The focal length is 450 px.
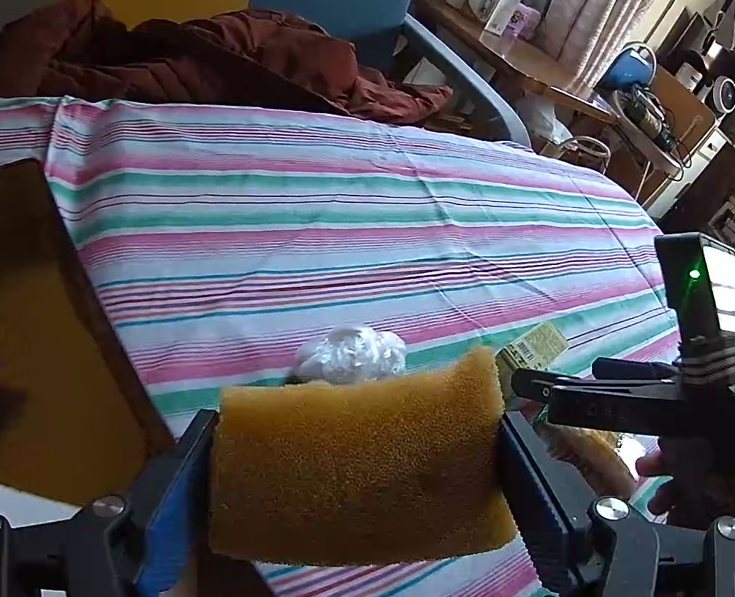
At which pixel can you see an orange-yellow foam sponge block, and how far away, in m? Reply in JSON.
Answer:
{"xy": [360, 460], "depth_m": 0.099}

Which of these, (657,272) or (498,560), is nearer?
(498,560)

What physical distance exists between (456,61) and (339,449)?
927mm

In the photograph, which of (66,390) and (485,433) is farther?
(66,390)

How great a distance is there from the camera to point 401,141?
1.583ft

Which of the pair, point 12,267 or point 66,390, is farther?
point 12,267

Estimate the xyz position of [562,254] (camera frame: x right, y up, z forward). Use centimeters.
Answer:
(22.2, 5.0, 47.6)

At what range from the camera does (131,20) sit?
2.138ft

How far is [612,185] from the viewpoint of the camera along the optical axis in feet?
2.369

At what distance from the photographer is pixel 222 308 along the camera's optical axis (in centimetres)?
26.2

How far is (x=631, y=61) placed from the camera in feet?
5.001

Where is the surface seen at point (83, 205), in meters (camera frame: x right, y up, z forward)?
(-0.204, 0.067, 0.272)

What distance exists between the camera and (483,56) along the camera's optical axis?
0.948 m

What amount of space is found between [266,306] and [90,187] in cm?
16.6

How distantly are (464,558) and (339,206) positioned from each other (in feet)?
0.921

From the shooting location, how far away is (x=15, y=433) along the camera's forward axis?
16.5 cm

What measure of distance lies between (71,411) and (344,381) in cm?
14.6

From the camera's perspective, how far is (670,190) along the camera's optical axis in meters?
1.898
